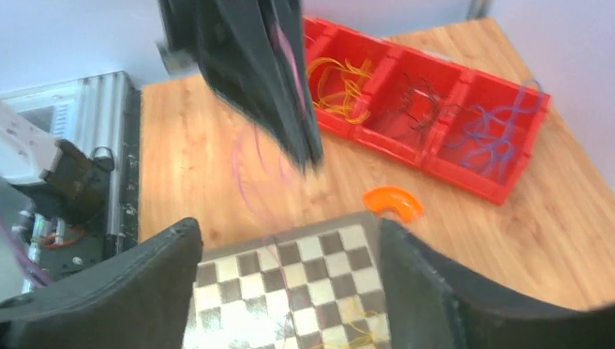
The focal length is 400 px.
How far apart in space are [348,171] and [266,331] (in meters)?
0.273

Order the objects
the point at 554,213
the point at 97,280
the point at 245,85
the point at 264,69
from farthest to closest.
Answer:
the point at 554,213, the point at 245,85, the point at 264,69, the point at 97,280

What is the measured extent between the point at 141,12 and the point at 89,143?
248mm

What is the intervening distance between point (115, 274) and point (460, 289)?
7.5 centimetres

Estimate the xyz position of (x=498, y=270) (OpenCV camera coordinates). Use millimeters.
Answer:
(258, 130, 543)

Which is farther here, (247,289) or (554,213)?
(554,213)

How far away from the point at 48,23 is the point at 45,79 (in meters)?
0.135

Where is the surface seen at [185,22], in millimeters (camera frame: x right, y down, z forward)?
(-63, -79, 208)

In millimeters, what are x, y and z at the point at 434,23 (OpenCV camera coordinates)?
(269, -318, 858)

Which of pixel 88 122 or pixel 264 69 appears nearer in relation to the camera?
pixel 264 69

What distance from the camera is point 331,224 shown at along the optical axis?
22.42 inches

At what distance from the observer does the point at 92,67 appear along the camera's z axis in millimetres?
777

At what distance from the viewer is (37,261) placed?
0.590 meters

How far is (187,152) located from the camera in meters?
0.687

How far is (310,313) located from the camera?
0.507 meters

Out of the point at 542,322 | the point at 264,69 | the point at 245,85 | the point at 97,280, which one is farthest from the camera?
the point at 245,85

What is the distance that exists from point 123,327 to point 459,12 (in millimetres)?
918

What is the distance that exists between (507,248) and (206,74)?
1.627 feet

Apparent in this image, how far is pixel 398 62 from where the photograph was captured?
2.187ft

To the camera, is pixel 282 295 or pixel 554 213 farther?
pixel 554 213

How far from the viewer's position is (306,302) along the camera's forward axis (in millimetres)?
514

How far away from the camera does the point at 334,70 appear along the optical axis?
72.7cm

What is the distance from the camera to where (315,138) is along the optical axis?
0.689ft
